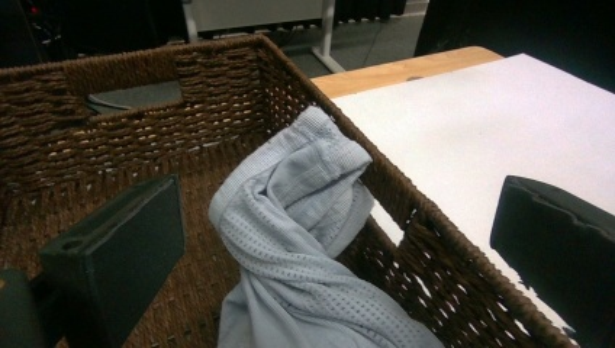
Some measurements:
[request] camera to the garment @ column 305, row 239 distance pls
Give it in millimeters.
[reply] Looking through the camera, the garment @ column 305, row 239 is about 184 mm away.
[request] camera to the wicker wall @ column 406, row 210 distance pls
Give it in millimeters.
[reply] Looking through the camera, the wicker wall @ column 406, row 210 is about 174 mm away.
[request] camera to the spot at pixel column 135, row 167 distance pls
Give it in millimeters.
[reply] Looking through the camera, the spot at pixel column 135, row 167 is about 325 mm away.
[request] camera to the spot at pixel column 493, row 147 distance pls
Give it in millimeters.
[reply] Looking through the camera, the spot at pixel column 493, row 147 is about 396 mm away.
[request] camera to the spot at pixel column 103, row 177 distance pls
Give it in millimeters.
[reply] Looking through the camera, the spot at pixel column 103, row 177 is about 313 mm away.
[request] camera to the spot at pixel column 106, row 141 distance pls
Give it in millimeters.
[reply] Looking through the camera, the spot at pixel column 106, row 141 is about 296 mm away.
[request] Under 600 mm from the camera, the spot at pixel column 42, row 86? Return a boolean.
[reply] True
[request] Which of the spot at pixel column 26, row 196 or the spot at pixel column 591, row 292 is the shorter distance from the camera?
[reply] Between the spot at pixel column 26, row 196 and the spot at pixel column 591, row 292, the lens is nearest to the spot at pixel column 591, row 292.
